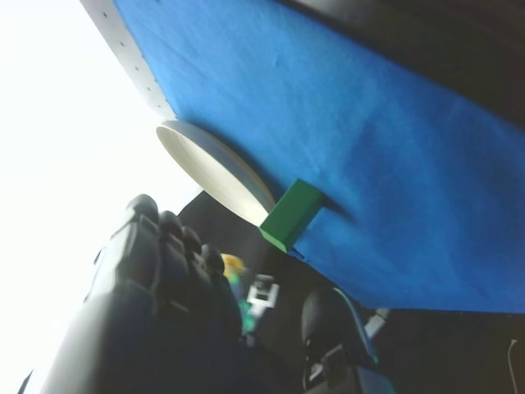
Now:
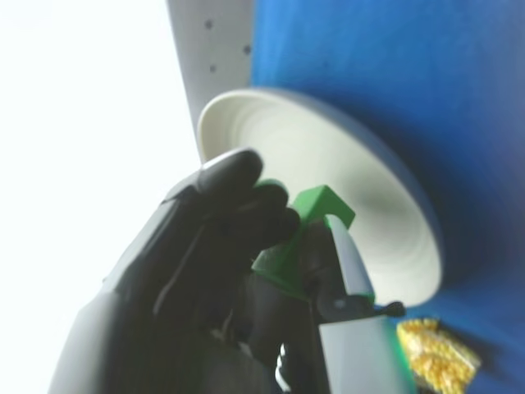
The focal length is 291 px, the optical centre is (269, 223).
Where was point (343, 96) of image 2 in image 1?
[199, 115]
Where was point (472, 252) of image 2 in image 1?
[277, 186]
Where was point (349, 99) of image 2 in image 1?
[202, 117]
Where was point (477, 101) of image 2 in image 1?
[229, 120]
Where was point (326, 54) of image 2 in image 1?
[186, 99]
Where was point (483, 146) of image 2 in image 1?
[242, 136]
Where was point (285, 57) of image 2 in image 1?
[175, 97]
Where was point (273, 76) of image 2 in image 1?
[175, 105]
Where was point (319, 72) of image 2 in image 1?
[188, 105]
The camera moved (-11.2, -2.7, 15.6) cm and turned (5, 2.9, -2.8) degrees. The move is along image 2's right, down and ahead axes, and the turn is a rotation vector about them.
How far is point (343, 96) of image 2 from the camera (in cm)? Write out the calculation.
Same point in image 1: (199, 115)
Lens distortion: small
With the camera's turn undone = (199, 115) rotated by (-5, -2.9, 2.8) degrees = (190, 138)
Shift in x = 190 - 343 = -153 px
Pixels from centre = 190 - 269 = -79 px
Depth = (focal length * move right - pixels from centre * move ahead) / shift = (291 * (-11.2) - (-79) * 15.6) / (-153) = (-3259.2 - (-1232.4)) / (-153) = -2026.8 / (-153) = 13.2 cm
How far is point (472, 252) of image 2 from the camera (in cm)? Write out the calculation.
Same point in image 1: (277, 186)
Lens distortion: too large to triangulate
Estimated depth ~ 14.4 cm
